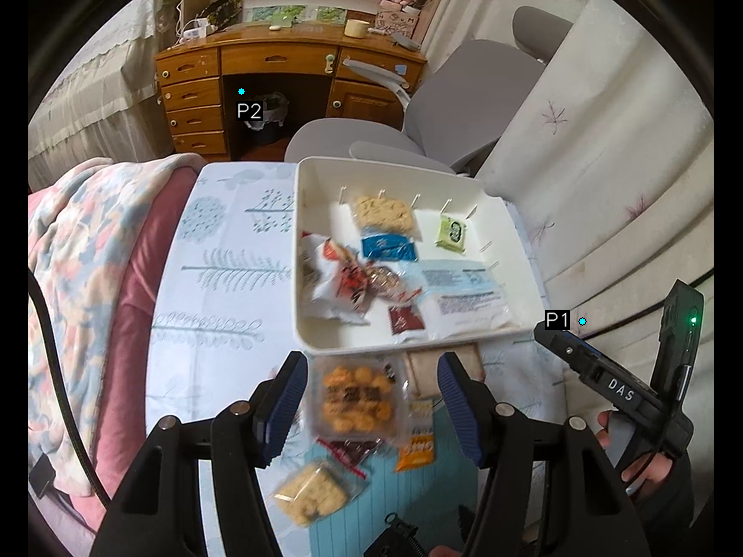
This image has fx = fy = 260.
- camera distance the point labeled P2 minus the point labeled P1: 0.595 metres.
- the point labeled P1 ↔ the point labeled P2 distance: 1.586 metres.
